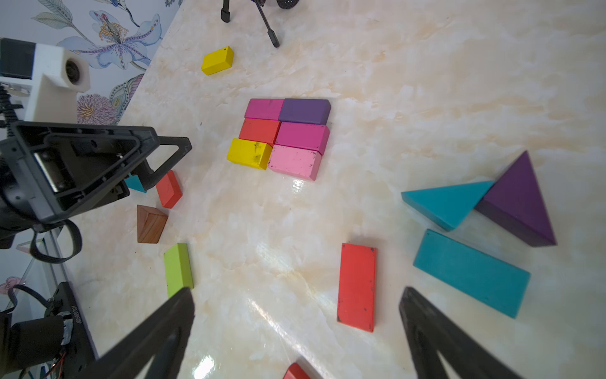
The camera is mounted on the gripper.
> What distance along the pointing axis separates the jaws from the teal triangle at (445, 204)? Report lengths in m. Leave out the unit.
0.069
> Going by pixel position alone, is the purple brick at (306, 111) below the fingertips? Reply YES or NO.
NO
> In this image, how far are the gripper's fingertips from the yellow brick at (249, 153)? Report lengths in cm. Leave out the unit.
20.9
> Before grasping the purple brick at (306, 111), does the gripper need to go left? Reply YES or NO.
NO
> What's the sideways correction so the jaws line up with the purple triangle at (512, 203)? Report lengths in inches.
5.5 right
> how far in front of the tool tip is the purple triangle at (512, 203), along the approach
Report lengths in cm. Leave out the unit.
5.6
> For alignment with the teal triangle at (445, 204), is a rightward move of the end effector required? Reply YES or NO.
YES
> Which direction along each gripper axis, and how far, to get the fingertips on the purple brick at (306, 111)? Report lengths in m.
0.010 right, 0.045 up, 0.198 forward
